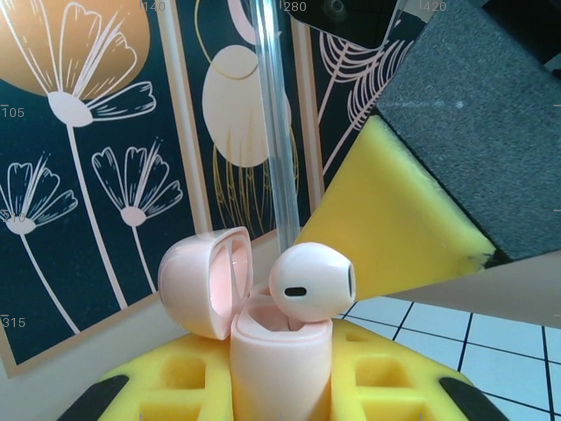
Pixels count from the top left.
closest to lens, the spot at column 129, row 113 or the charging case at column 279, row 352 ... charging case at column 279, row 352
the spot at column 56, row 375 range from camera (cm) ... 45.4
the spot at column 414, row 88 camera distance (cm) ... 6.5
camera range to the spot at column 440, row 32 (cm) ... 6.7
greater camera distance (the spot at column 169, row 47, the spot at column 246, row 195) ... spot at column 246, row 195
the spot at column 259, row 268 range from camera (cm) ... 80.0
